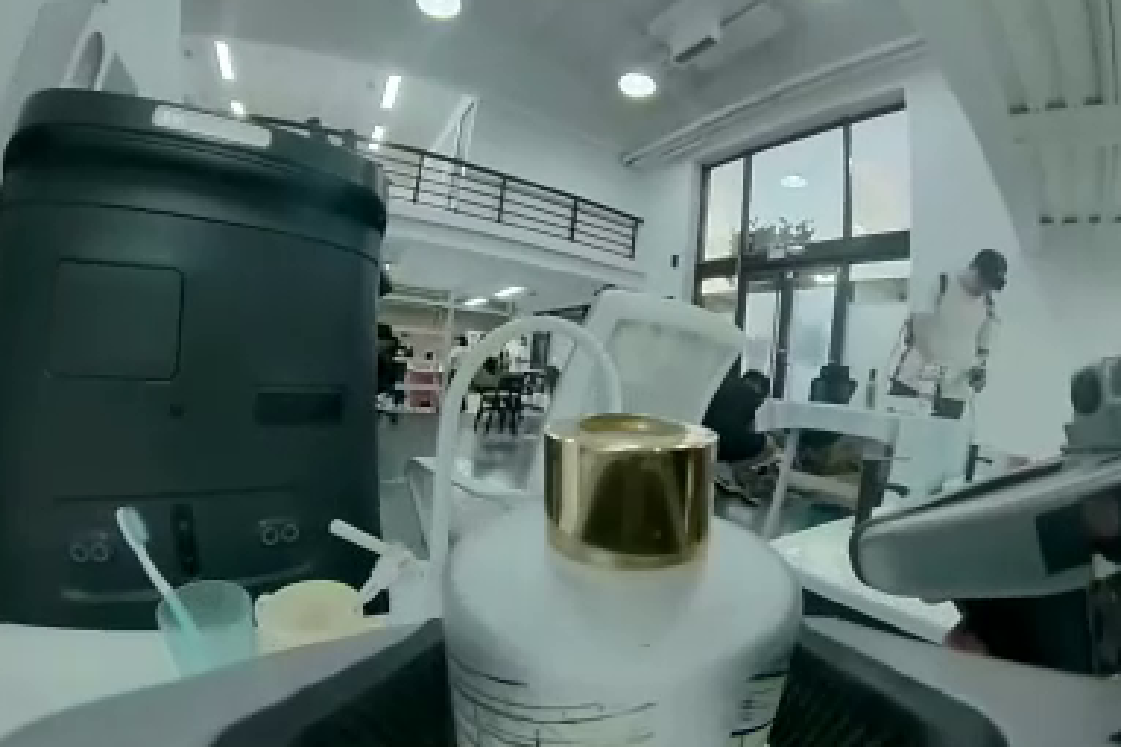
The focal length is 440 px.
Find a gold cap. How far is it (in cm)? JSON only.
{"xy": [624, 478], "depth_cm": 7.9}
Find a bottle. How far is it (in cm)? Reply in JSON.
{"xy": [619, 628], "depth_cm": 7.5}
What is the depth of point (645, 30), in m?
4.451
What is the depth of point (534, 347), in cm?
592.5
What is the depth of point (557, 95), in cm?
541.9
